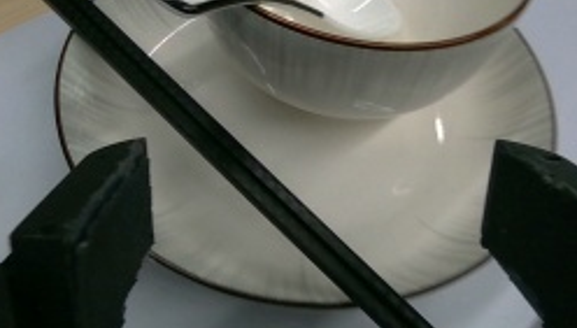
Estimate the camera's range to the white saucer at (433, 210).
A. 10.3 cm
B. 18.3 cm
B

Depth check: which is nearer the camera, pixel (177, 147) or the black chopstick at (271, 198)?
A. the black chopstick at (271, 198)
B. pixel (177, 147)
A

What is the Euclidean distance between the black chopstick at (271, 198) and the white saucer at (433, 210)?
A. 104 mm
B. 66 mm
B

